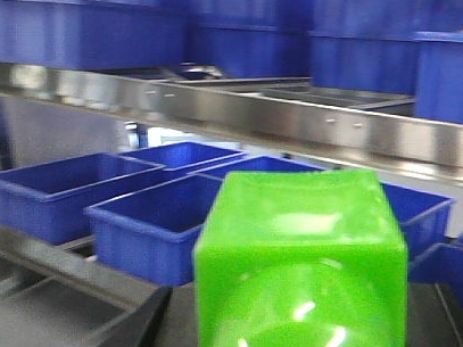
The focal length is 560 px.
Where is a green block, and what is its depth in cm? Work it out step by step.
Location: (300, 255)
Edge pixels: (197, 315), (406, 315)
Size in pixels = 406 − 197 = 209 px
Real size ≈ 3.4 cm
Depth = focal length × real size ÷ size in pixels = 560 × 3.4 ÷ 209 = 9.1 cm
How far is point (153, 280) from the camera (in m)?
1.47
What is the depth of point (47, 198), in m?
1.61
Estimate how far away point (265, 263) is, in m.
0.09
